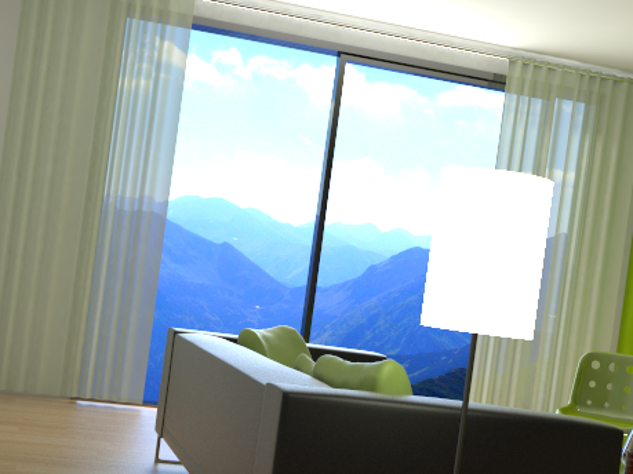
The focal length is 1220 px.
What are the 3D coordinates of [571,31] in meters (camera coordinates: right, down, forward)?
(1.55, -1.25, 7.43)

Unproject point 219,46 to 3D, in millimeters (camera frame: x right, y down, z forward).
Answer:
(-1091, -2164, 14122)

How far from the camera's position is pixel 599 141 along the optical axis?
834cm

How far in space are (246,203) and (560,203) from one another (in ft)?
21.1

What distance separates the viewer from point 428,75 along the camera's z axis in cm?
822

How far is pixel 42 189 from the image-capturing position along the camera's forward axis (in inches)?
293

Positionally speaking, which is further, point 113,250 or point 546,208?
point 113,250

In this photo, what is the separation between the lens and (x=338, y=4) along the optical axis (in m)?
7.64

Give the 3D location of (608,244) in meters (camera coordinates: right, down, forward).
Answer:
(2.01, 0.05, 8.34)

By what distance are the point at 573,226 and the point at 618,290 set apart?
2.00 ft

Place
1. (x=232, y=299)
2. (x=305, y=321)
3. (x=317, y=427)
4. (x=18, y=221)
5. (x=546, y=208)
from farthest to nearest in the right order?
(x=232, y=299)
(x=305, y=321)
(x=18, y=221)
(x=317, y=427)
(x=546, y=208)

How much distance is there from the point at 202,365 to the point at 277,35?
12.5 ft

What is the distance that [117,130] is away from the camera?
7561 millimetres

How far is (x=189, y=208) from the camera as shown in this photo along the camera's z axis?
46.0ft

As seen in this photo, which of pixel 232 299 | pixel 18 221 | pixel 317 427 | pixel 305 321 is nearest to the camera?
pixel 317 427

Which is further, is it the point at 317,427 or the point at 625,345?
the point at 625,345

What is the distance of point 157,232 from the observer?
7.62m

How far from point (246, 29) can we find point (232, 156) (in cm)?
630

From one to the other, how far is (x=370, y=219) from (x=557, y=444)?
1100 centimetres

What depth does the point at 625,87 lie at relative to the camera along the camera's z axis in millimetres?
8356

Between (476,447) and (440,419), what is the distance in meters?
0.13

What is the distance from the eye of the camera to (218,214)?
14.1 metres

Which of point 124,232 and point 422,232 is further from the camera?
point 422,232
